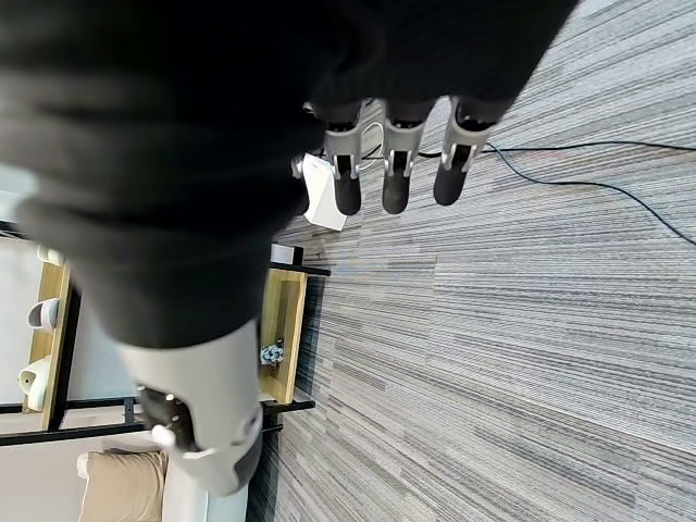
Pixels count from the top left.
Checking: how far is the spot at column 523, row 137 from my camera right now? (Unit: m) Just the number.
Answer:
0.745
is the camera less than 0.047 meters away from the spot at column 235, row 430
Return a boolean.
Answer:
false
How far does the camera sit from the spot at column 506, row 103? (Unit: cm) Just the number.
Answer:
8.1
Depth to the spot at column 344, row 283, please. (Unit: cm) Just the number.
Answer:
127.6
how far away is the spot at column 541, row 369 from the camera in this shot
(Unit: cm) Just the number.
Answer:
66.3
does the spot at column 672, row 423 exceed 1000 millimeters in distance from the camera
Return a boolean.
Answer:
false
